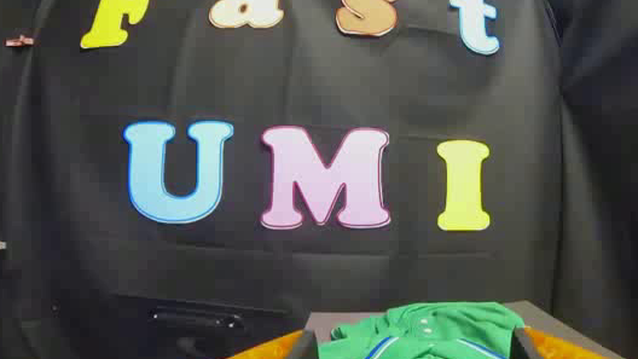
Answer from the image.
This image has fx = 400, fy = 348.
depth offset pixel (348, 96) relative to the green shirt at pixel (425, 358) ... 76.4 cm
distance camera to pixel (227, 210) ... 104.6 cm
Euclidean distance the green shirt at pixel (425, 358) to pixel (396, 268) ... 70.8 cm
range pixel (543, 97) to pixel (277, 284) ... 105.1 cm
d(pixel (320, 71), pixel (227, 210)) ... 51.9 cm
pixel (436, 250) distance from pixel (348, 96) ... 56.6 cm
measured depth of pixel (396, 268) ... 104.8 cm
